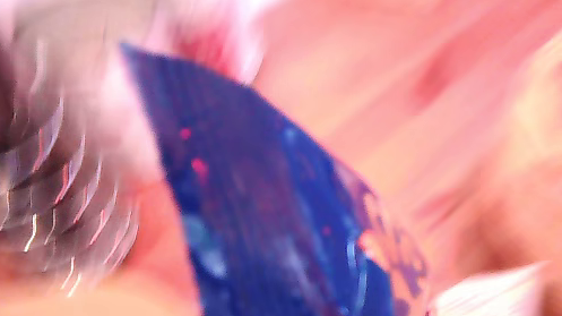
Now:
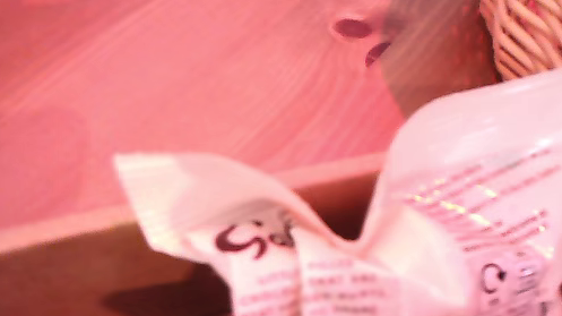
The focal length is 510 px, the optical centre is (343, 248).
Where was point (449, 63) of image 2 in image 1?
[476, 230]
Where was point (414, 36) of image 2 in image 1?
[458, 213]
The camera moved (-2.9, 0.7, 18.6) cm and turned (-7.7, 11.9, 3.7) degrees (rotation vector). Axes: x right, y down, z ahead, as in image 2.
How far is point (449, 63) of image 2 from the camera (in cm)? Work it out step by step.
Same point in image 1: (476, 230)
Lens distortion: small
Corrected for the turn = (476, 230) rotated by (7.7, -11.9, -3.7) degrees = (365, 157)
Shift in y = 157 − 63 = 94 px
Pixels from centre = 157 − 248 = -91 px
Depth = (focal length × move down − pixels from centre × move ahead) / shift = (510 × 0.7 − (-91) × 18.6) / 94 = (357 − (-1692.6)) / 94 = 2049.6 / 94 = 21.8 cm
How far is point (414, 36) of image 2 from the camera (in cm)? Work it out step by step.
Same point in image 1: (458, 213)
Lens distortion: small
Corrected for the turn = (458, 213) rotated by (7.7, -11.9, -3.7) degrees = (347, 141)
Shift in y = 141 − 36 = 105 px
Pixels from centre = 141 − 248 = -107 px
Depth = (focal length × move down − pixels from centre × move ahead) / shift = (510 × 0.7 − (-107) × 18.6) / 105 = (357 − (-1990.2)) / 105 = 2347.2 / 105 = 22.4 cm
